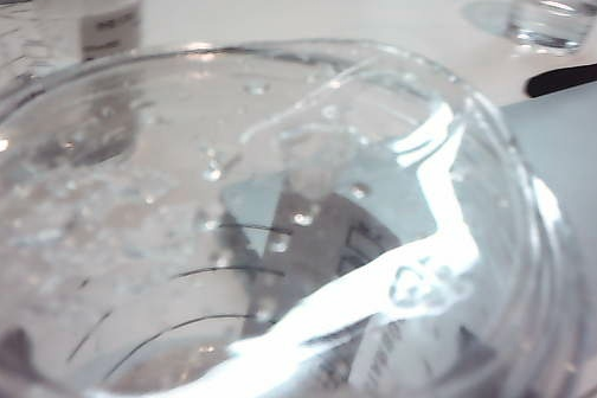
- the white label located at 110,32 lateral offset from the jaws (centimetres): left: 7.0
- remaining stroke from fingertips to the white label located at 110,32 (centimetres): 15.6
